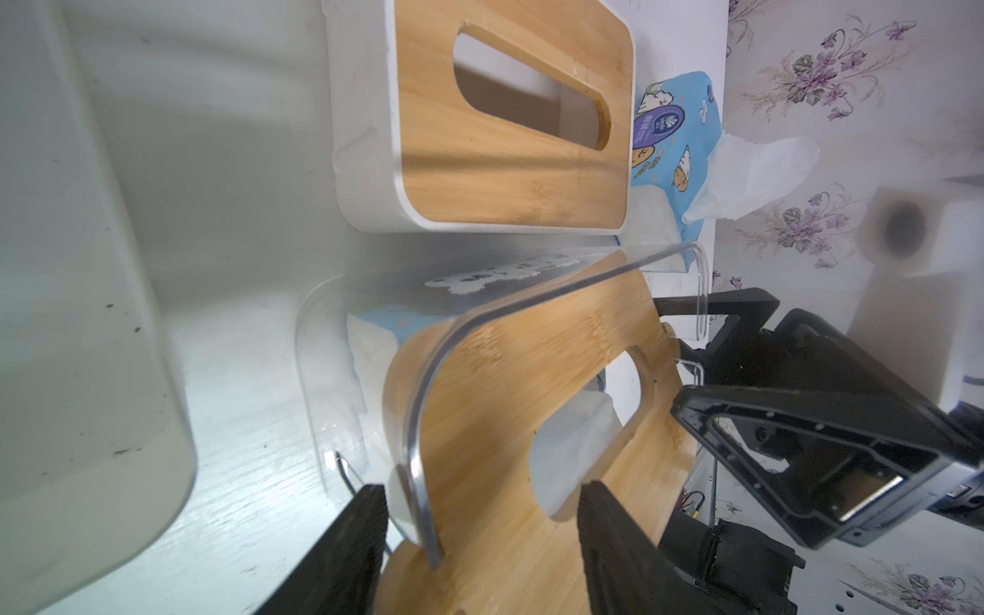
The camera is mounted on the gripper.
Operator: Say how far the tool tip is from the blue tissue paper pack at [678, 118].
(A) 0.32 meters (B) 0.70 meters
Robot: A
